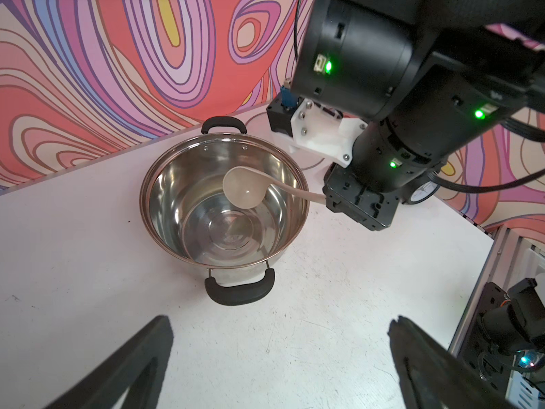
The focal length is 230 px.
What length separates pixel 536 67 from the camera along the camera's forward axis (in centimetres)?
10.7

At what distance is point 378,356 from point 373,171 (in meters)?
0.32

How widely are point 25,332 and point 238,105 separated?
2.139 ft

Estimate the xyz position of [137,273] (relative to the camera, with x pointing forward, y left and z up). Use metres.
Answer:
(0.391, 0.224, -0.107)

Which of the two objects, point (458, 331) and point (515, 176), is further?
point (515, 176)

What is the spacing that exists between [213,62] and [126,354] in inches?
25.95

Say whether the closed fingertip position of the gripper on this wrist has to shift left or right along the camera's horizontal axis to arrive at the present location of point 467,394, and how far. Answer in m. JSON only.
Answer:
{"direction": "right", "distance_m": 0.045}

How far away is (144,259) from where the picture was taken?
1.332ft

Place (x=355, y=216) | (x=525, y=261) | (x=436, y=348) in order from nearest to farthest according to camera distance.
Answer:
(x=436, y=348), (x=355, y=216), (x=525, y=261)

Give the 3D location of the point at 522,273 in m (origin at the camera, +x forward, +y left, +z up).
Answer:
(0.486, -0.556, -0.143)

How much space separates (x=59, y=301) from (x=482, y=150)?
88.5 cm

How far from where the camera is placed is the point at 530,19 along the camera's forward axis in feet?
0.28

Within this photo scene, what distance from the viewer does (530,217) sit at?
0.52 metres

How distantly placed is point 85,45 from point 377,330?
697 millimetres

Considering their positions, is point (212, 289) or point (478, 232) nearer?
point (212, 289)

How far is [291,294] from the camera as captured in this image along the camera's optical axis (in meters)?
0.40

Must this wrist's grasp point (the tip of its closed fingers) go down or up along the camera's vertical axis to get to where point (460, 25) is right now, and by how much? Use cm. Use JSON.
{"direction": "up", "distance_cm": 12.0}

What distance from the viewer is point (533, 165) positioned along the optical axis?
47.8 centimetres

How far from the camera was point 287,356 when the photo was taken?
34.7 cm

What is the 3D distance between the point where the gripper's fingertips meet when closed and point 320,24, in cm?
13.0

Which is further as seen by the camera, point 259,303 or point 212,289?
point 259,303

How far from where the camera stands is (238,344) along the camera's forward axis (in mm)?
349

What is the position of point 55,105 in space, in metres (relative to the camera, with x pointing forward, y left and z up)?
(0.443, 0.407, 0.174)

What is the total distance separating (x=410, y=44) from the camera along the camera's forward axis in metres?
0.11

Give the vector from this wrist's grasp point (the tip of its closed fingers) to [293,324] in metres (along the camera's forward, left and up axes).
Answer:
(0.278, -0.031, -0.133)

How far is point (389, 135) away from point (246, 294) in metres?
0.21

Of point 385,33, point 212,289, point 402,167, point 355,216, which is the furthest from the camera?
point 212,289
